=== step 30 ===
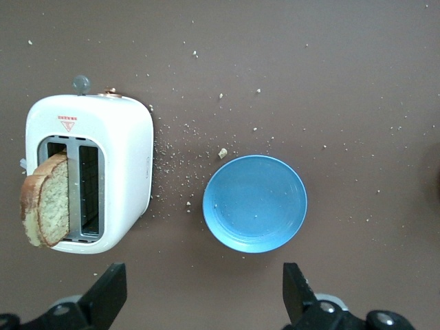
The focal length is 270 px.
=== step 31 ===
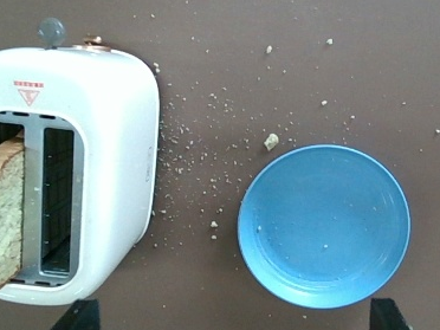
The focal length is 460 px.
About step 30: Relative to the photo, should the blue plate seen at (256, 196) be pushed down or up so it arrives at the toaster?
up
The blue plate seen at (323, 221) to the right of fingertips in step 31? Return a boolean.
true
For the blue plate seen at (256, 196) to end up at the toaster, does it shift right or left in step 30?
left
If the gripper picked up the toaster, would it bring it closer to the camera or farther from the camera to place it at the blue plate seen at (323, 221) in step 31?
farther
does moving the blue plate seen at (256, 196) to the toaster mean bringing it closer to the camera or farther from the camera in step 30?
closer
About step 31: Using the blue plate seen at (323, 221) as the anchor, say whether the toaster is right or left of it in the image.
left
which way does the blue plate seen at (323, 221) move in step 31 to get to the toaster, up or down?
up
